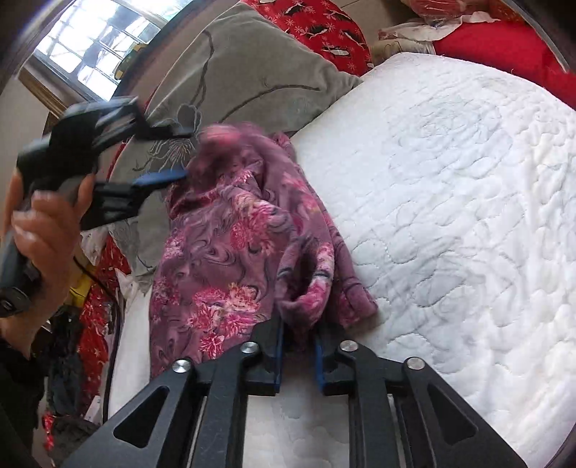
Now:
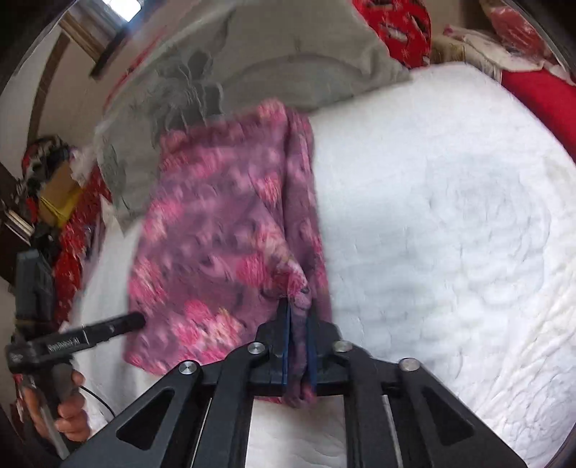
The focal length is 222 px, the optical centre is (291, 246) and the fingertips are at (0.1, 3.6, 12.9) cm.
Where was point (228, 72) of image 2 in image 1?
[215, 120]
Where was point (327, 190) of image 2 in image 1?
[318, 171]
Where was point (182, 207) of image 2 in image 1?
[189, 226]
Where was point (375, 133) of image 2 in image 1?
[343, 124]
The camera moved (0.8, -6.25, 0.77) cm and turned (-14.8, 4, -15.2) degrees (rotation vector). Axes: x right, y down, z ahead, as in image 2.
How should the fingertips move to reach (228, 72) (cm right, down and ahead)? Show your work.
Same point in image 1: (215, 120)
Lens distortion: too large to triangulate
Depth ≈ 19.8 cm
Right of the camera ≈ -7.6 cm
Down from the camera ≈ -21.0 cm
Offset = (right, down, depth) − fingertips = (-7.6, -21.0, 19.8) − (0.1, 3.6, 12.9) = (-7.7, -24.6, 6.9) cm
Would closing now pinch that exact spot? no
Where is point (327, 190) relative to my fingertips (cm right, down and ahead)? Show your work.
Same point in image 1: (318, 171)
Lens distortion: small
With the camera's turn undone = (318, 171) rotated by (14.8, -4, 15.2) degrees = (334, 111)
Parallax in y = 111 − 190 = -79 px
Pixels from centre = 111 − 246 = -135 px
Depth = (focal length × move down − pixels from centre × move ahead) / parallax = (222 × (-6.25) − (-135) × 0.77) / (-79) = (-1387.5 − (-103.95)) / (-79) = -1283.55 / (-79) = 16.2 cm
Right of the camera = (x − centre x) × depth / focal length = (327 − 291) × 16.2 / 222 = 2.6 cm
Down from the camera = (y − centre y) × depth / focal length = (190 − 246) × 16.2 / 222 = -4.1 cm
Offset = (right, down, depth) − fingertips = (2.6, -4.1, 16.2) − (0.1, 3.6, 12.9) = (2.5, -7.7, 3.3) cm
Would closing now pinch that exact spot? no
